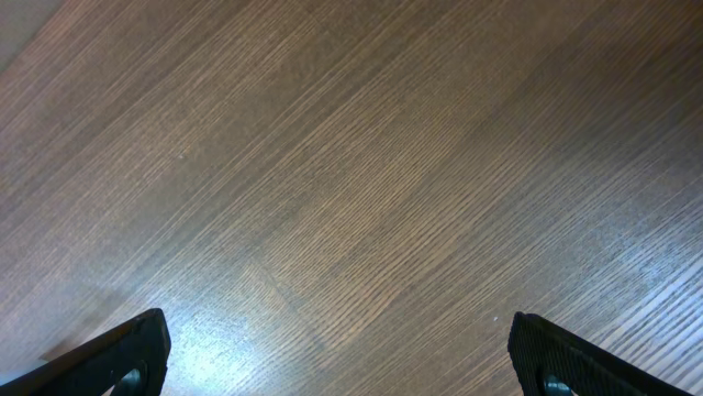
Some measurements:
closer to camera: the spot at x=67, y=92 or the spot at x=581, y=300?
the spot at x=581, y=300

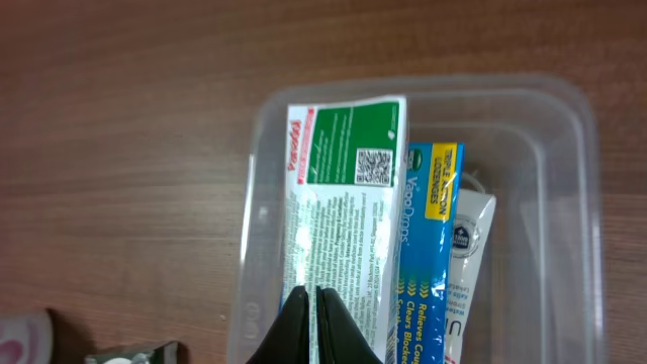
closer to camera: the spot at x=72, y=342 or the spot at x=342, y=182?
the spot at x=342, y=182

